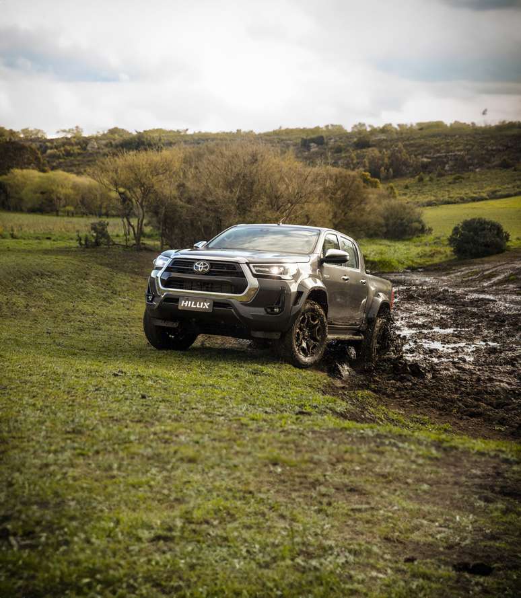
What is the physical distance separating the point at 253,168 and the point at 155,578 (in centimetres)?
3020

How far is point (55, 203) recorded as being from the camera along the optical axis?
200ft

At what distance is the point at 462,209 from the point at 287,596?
67.0m

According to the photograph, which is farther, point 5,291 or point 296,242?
point 5,291

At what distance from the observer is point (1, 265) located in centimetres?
1909

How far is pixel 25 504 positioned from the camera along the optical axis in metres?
3.77

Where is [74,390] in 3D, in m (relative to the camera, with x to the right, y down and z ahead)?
(-1.94, 0.95, 6.43)

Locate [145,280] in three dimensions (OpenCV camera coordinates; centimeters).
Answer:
(-454, -74, 2428)

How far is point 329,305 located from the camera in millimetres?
9609

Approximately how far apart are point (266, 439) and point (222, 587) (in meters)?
2.20

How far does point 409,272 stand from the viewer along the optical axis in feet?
126

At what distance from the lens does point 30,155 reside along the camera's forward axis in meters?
69.2

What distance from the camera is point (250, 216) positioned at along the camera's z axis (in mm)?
31797

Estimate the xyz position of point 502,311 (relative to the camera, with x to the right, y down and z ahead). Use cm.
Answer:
(766, 40, 1955)

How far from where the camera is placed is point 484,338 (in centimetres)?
1441

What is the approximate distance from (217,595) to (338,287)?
6962 millimetres

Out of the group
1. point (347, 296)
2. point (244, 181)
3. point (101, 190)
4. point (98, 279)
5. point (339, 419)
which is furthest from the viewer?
point (101, 190)

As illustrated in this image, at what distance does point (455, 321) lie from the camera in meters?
17.6

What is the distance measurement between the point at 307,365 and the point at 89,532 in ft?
18.6

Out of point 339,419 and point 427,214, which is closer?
point 339,419

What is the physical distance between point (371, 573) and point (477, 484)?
6.35ft

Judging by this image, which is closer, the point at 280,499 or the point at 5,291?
the point at 280,499

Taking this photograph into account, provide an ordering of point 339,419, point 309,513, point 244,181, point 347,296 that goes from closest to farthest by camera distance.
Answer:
1. point 309,513
2. point 339,419
3. point 347,296
4. point 244,181
